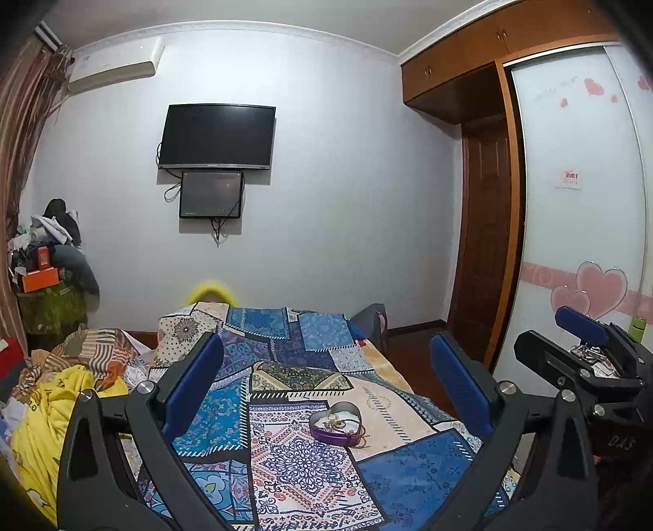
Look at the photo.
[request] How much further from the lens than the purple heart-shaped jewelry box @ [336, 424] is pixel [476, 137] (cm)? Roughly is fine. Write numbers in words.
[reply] One hundred thirty-eight centimetres
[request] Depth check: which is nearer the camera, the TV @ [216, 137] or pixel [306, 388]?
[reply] Pixel [306, 388]
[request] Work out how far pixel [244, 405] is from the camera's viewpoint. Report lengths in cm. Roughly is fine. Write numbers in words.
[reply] Forty-four centimetres
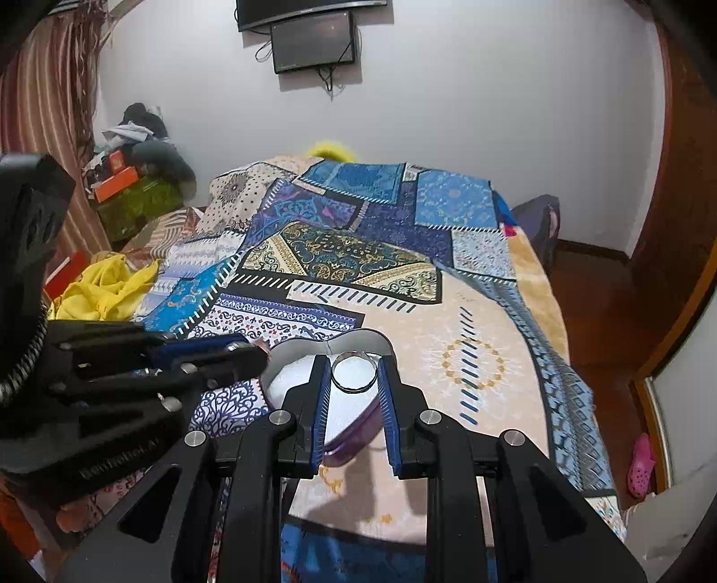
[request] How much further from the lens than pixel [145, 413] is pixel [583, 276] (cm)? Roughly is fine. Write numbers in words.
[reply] One hundred ten centimetres
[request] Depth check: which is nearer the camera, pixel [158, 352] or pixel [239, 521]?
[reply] Pixel [239, 521]
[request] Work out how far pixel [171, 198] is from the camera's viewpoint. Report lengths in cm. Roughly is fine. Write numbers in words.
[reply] One hundred forty-two centimetres
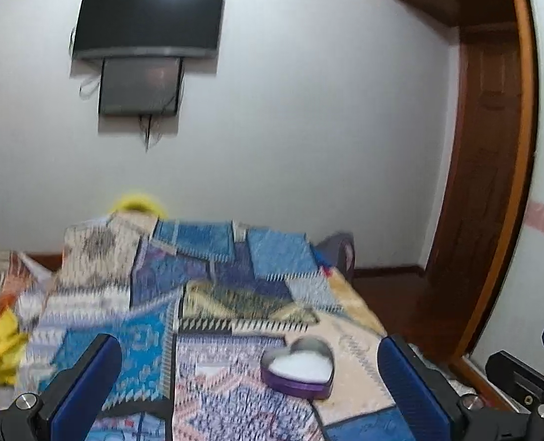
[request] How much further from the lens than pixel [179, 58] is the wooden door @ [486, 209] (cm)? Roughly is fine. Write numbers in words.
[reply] Thirty-eight centimetres
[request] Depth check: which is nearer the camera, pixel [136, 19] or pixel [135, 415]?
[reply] Pixel [135, 415]
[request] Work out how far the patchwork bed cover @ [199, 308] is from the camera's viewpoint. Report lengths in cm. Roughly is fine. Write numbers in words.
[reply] Forty-eight centimetres
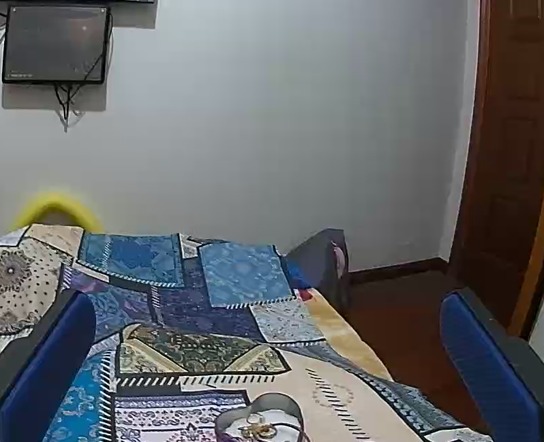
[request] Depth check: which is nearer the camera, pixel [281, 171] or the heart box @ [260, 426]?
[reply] The heart box @ [260, 426]
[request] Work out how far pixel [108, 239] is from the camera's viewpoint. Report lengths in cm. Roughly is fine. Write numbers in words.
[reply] One hundred centimetres
